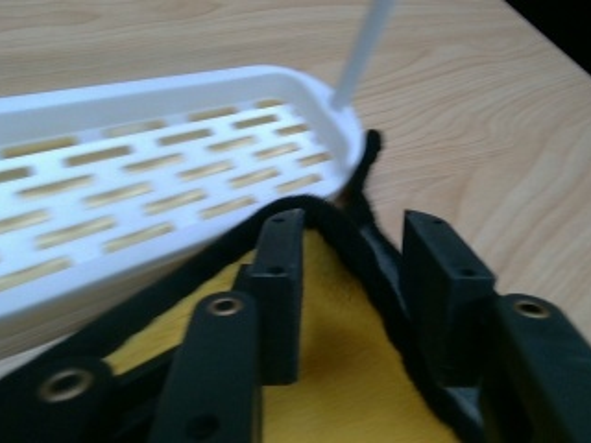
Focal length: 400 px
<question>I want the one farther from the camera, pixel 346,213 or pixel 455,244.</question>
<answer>I'd go with pixel 346,213.</answer>
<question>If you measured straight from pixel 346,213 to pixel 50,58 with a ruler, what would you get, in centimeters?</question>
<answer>Close to 14.5 centimeters.</answer>
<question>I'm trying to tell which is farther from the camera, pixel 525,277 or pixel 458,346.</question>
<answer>My answer is pixel 525,277.</answer>
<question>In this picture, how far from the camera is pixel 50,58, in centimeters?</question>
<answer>17.9 centimeters.</answer>
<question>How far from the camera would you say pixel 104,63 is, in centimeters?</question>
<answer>18.6 centimeters or so.</answer>
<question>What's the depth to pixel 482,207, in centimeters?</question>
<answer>The depth is 20.3 centimeters.</answer>
